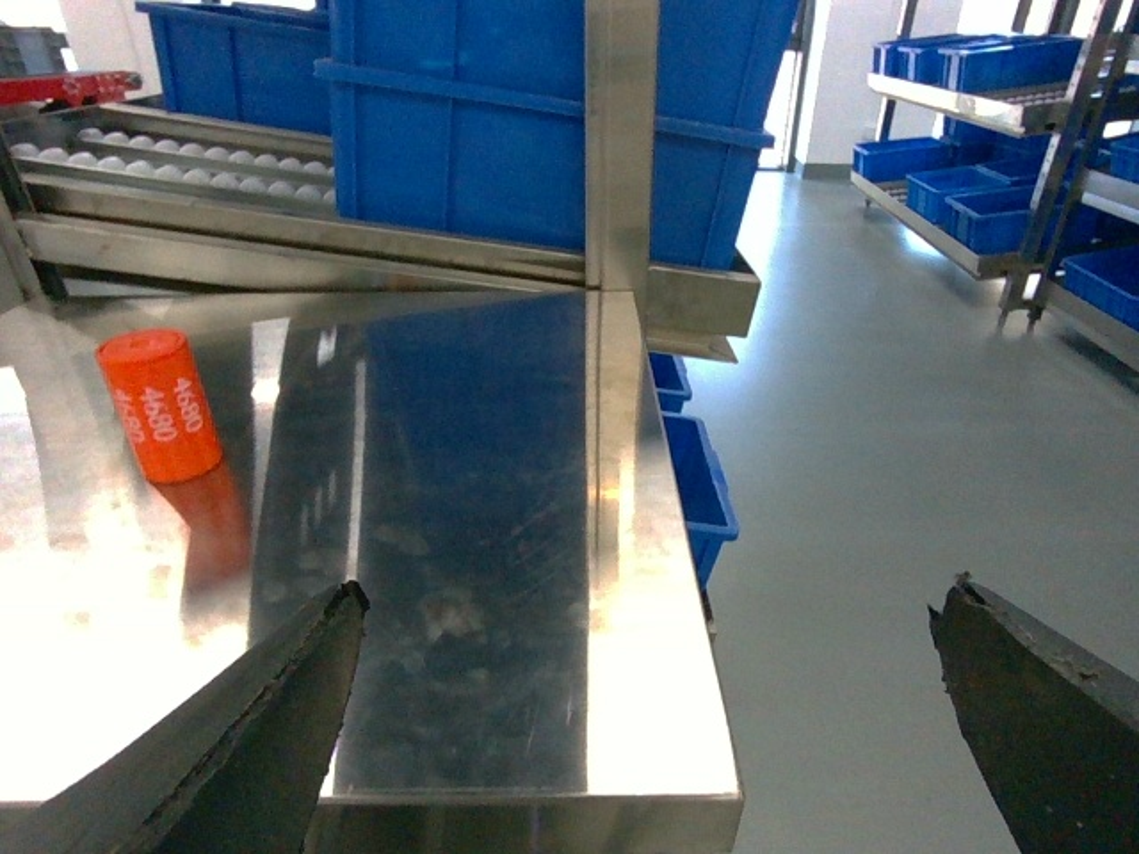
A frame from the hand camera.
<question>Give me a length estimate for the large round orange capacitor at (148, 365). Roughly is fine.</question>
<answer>9 cm</answer>
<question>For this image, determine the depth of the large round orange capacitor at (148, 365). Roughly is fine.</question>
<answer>40 cm</answer>
